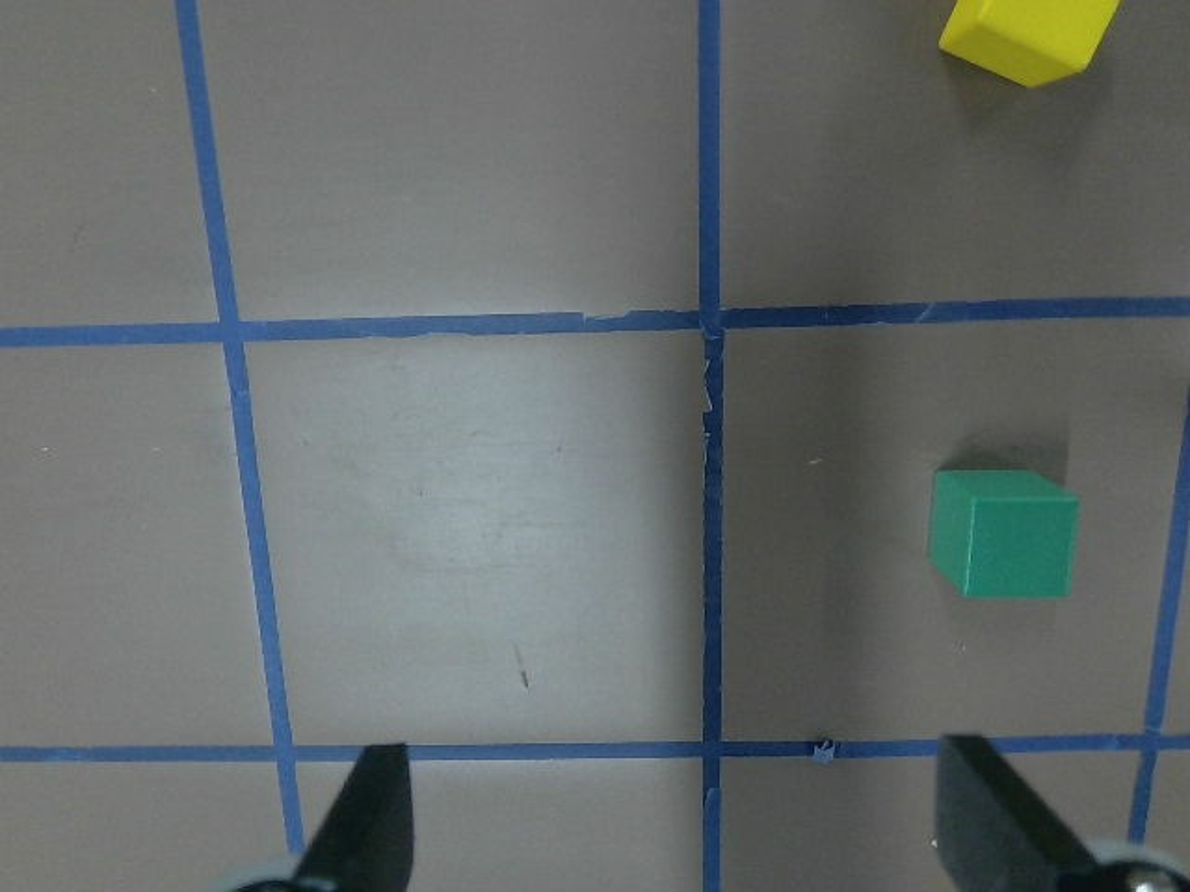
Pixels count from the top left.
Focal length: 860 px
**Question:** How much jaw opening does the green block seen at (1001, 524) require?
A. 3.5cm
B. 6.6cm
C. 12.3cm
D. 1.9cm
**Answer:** B. 6.6cm

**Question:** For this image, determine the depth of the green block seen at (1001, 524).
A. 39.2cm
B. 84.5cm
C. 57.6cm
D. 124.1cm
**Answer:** A. 39.2cm

